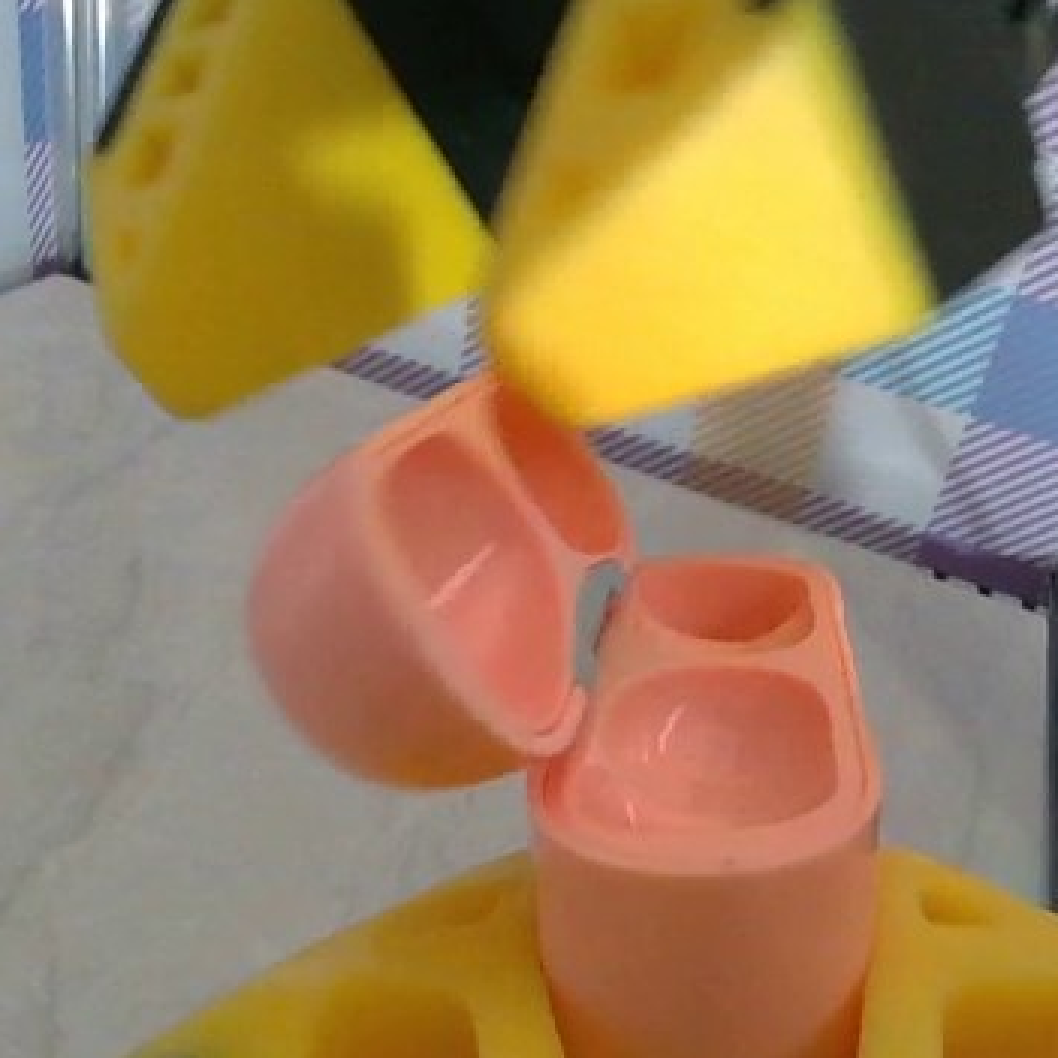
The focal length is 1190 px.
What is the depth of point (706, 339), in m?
0.102
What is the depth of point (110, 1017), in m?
0.378
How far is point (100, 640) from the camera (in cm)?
52.4
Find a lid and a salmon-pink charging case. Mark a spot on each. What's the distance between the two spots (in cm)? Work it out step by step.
Lid: pixel (516, 525), depth ≈ 8.4 cm
Salmon-pink charging case: pixel (441, 637), depth ≈ 6.4 cm
Difference in the image plane ≈ 0.5 cm
Depth difference = 8.4 − 6.4 = 2.0 cm
Distance = √(difference in the image plane² + depth difference²) = √(0.5² + 2.0²) = 2.1 cm
